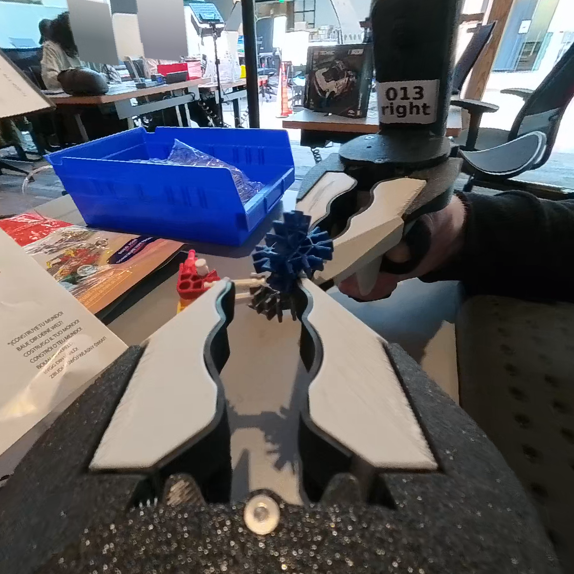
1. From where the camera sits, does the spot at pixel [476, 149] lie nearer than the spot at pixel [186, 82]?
yep
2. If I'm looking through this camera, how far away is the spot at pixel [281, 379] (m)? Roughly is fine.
About 0.24 meters.
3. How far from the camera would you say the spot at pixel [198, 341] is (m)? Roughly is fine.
That's 0.09 meters.
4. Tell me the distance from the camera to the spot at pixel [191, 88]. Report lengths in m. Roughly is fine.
The camera is 2.55 meters from the spot at pixel [191, 88].
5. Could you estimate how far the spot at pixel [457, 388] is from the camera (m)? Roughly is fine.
That's 0.24 meters.
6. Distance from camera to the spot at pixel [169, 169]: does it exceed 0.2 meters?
yep
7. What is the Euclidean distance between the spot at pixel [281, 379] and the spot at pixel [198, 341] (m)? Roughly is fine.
0.16 meters
